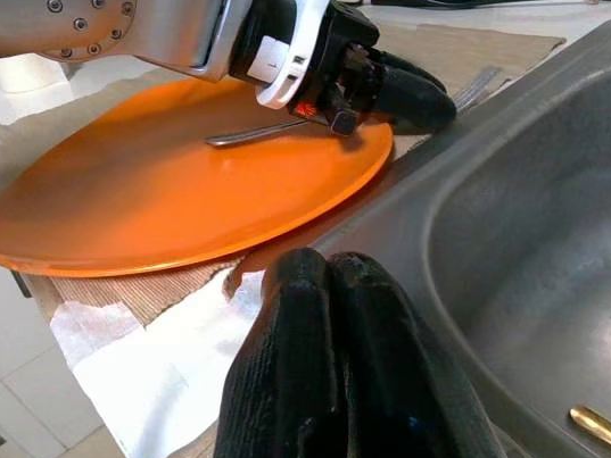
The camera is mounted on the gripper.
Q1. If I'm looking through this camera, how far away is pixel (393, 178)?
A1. 9.9 inches.

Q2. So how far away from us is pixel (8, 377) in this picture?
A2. 34.2 inches.

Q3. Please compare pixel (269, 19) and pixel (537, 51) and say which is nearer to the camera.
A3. Pixel (269, 19).

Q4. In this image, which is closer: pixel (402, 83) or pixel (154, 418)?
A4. Pixel (154, 418).

